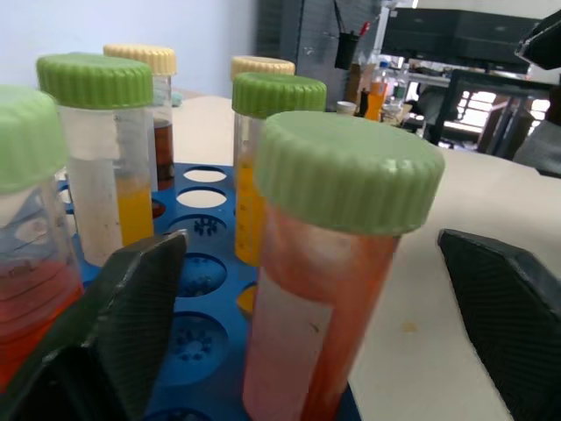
Q1. Where along the depth axis is the blue rack, counting from the camera? Tell me briefly.
A1. It's roughly 9.7cm from the lens.

Q2. Where along the depth axis is the green cap at [342, 173], counting from the camera? Tell me briefly.
A2. It's roughly 5.8cm from the lens.

Q3. Jaw opening for the green cap at [342, 173]? Tell me briefly.
A3. 3.4cm

